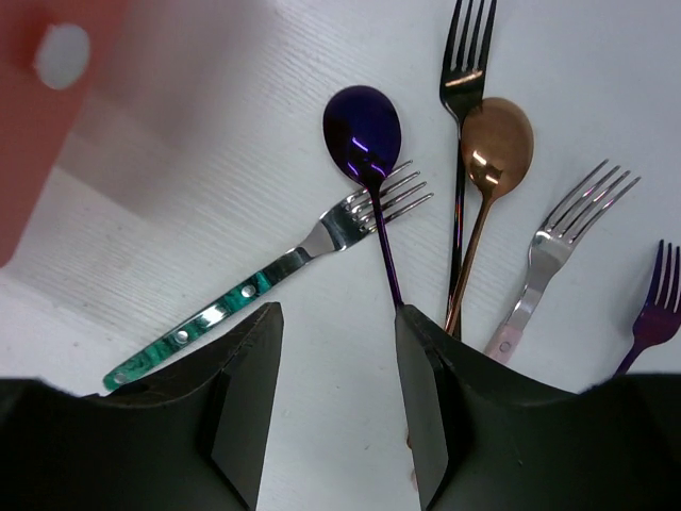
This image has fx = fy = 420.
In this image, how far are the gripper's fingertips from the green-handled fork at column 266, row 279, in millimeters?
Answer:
about 92 mm
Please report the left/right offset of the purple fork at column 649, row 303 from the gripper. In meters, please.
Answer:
right by 0.172 m
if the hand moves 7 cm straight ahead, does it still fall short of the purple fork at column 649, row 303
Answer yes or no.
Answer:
no
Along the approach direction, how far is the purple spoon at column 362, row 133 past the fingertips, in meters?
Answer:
about 0.109 m
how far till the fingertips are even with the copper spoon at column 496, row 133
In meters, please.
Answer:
about 0.112 m
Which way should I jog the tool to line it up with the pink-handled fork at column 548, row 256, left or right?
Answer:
right
